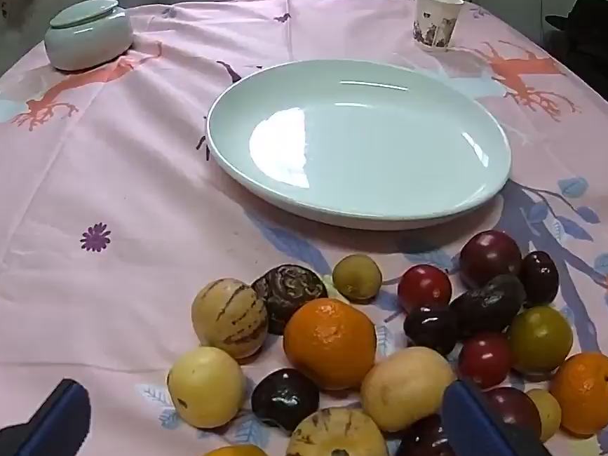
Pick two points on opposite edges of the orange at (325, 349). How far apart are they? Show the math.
True size ≈ 3.9 cm
Edges: (306, 374), (357, 310)
Apparent size = sqrt((357 - 306)^2 + (374 - 310)^2) = 82 px
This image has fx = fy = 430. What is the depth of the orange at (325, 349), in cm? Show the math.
Distance = focal length * true size / apparent size = 430 * 3.9 / 82 = 20.5 cm
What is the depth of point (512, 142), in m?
0.365
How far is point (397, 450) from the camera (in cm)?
18.0
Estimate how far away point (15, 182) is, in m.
0.356
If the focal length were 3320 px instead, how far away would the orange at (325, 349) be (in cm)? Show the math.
Distance = focal length * true size / apparent size = 3320 * 3.9 / 82 = 157.9 cm
